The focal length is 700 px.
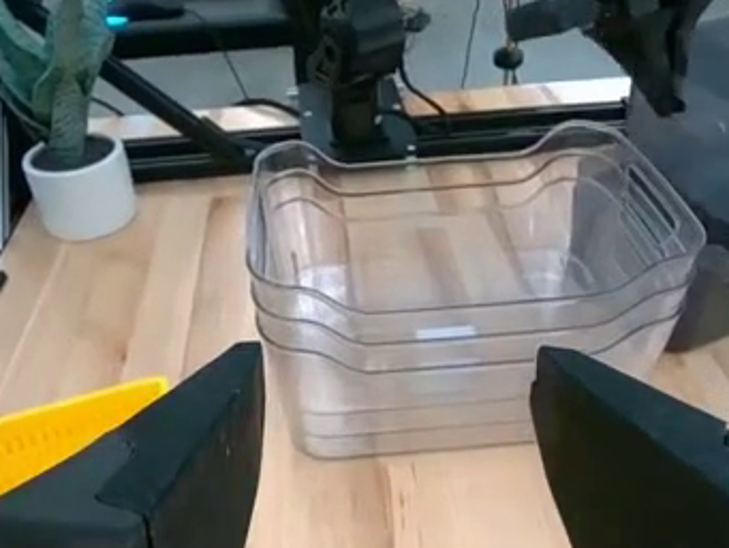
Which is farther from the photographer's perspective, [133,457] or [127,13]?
[127,13]

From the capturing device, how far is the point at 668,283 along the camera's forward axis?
15.32 inches

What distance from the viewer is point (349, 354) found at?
39.5 centimetres

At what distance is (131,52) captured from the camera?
1.005m

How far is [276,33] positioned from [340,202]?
45.3 cm

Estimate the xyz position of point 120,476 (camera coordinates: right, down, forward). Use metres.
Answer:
(-0.023, 0.019, 0.064)

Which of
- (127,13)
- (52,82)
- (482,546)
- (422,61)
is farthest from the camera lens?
(422,61)

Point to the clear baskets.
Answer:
(464, 296)

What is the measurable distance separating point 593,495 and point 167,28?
1.035 meters

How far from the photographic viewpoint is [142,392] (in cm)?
41.3

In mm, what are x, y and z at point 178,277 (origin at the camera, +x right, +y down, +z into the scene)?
(-166, 2, 612)

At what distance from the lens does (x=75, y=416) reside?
1.336 feet

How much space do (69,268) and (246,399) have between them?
597 millimetres

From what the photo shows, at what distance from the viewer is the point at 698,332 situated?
0.506 meters

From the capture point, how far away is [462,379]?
41.3 cm

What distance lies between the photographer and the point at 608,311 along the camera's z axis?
0.391 metres

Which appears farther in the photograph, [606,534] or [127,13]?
[127,13]

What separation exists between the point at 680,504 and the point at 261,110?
2.765 feet
